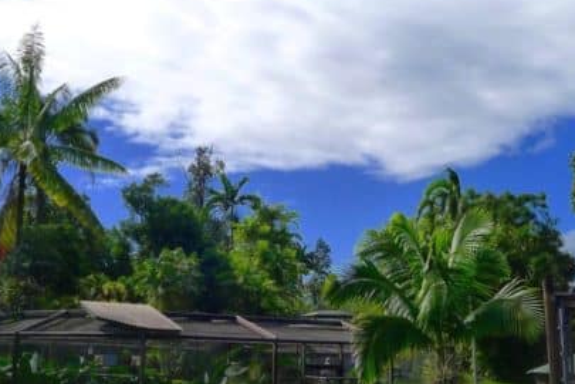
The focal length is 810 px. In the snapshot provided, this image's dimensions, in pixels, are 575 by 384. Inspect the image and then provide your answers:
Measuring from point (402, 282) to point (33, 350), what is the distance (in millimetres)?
11016

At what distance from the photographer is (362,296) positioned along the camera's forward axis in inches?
462

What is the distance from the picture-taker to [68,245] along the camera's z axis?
36.7m

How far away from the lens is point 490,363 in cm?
4283

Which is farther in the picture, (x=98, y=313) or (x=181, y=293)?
(x=181, y=293)

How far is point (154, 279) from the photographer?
32.9m

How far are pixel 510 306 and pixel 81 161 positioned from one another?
60.8 feet

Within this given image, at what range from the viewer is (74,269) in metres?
36.7

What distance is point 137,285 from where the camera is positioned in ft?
110

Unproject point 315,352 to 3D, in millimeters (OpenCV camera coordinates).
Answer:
(661, 3811, 19337)

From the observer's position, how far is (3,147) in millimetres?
26192

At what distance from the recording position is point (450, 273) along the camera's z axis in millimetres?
11586

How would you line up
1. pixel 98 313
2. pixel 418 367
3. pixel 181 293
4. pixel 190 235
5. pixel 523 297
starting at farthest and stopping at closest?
pixel 190 235 > pixel 181 293 > pixel 418 367 > pixel 98 313 > pixel 523 297

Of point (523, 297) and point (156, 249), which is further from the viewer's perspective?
point (156, 249)

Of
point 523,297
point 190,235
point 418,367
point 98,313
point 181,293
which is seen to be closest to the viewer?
point 523,297

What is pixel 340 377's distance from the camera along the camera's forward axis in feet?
55.9

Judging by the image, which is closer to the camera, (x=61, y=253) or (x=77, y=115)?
(x=77, y=115)

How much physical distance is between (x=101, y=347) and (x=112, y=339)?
1.80m

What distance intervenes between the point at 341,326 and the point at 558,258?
29568 mm

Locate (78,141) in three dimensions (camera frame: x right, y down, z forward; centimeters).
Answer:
(-762, -184, 2903)

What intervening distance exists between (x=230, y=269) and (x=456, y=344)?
25976 mm

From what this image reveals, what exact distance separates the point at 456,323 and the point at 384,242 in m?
1.57

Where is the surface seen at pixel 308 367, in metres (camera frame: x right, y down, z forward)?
(0.47, 3.97, 18.32)
